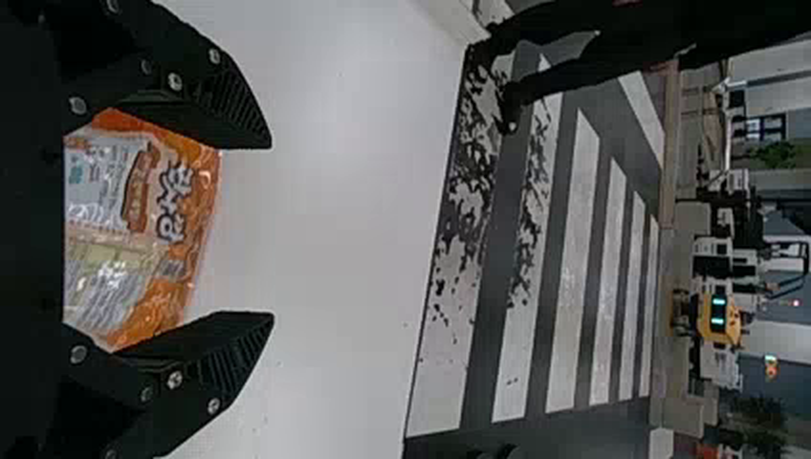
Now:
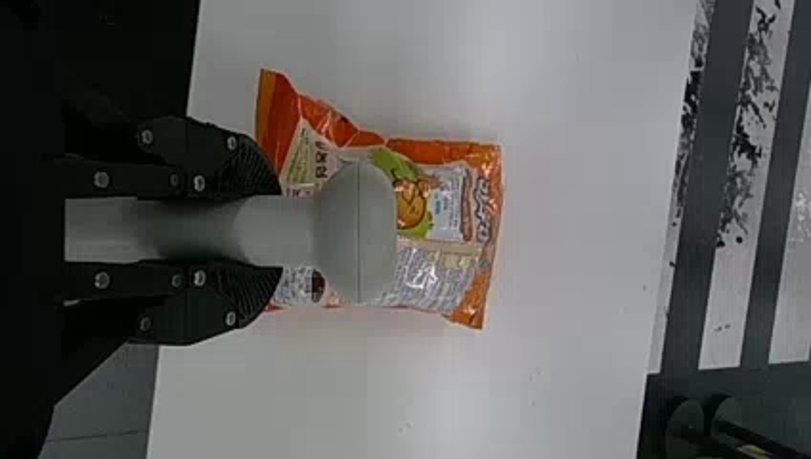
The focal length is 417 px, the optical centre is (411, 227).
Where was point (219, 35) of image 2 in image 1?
out of view
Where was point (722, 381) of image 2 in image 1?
[510, 432]
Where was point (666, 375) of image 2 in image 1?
[466, 429]
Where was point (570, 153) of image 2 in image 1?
[325, 170]
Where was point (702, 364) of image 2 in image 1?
[495, 417]
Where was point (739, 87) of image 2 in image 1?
[524, 174]
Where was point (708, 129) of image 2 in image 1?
[501, 203]
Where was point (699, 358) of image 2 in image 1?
[492, 411]
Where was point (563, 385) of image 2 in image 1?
[300, 435]
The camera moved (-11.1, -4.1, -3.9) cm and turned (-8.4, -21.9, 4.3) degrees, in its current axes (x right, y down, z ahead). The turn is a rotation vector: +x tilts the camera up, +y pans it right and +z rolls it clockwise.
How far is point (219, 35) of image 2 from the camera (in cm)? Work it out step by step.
In image 1: out of view, so can't triangulate
Depth ≈ 29.8 cm
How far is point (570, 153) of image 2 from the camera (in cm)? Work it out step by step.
In image 1: (325, 170)
Lens distortion: small
With the camera's turn undone = (325, 170) rotated by (8.4, 21.9, -4.3) degrees = (480, 107)
Shift in x = 480 − 570 = -90 px
Pixels from centre = 480 − 411 = 69 px
Depth = (focal length × move right − pixels from centre × move ahead) ÷ shift = (417 × (-11.1) − 69 × (-3.9)) ÷ (-90) = (-4628.7 − (-269.1)) ÷ (-90) = -4359.6 ÷ (-90) = 48.4 cm
